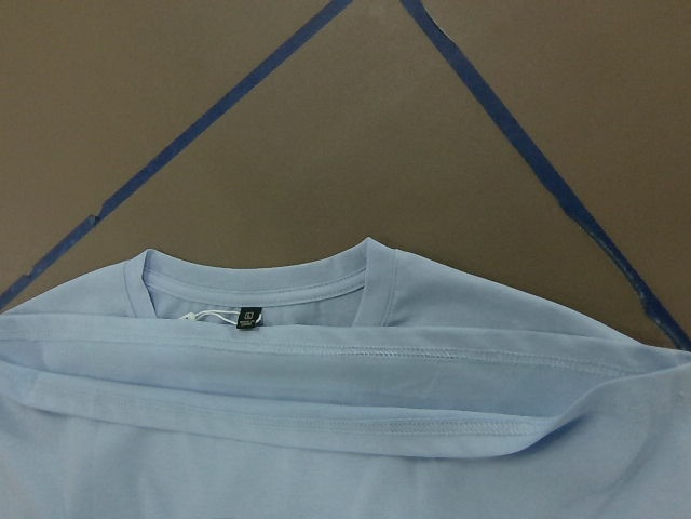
Q: The dark neck label at <249, 318> — depth in inches?
A: 12.7 inches
Q: How far off is the dark neck label at <249, 318> from the collar at <260, 283> in inches?
A: 0.9 inches
Q: what is distance between the spot at <145, 209> and the spot at <493, 319>
Answer in inches.
A: 9.7 inches
Q: What's the camera depth reading for the spot at <145, 209> in inches?
A: 13.9 inches
